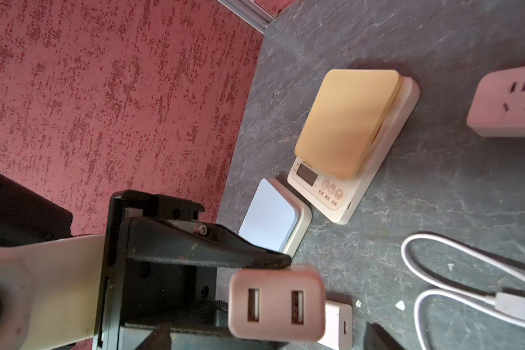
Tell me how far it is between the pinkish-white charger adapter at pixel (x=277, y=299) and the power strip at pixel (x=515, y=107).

Approximately 23 cm.

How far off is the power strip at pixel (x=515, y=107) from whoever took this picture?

Approximately 18 cm.

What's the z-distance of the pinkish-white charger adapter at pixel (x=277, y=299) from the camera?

Approximately 10 cm.

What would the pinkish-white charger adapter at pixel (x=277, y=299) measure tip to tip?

Approximately 4 cm.

